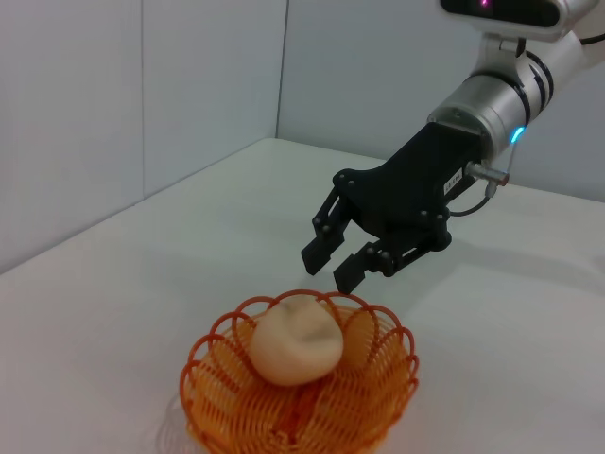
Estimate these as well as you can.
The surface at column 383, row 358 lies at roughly 40.2 cm from the camera.
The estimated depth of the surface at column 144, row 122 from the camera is 61.6 cm.
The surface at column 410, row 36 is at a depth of 81.7 cm.
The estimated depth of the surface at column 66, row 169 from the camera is 52.8 cm.
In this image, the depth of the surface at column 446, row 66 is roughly 81.8 cm.
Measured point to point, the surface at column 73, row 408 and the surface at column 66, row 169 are 24.5 cm apart.
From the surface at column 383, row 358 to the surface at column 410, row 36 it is 56.0 cm.
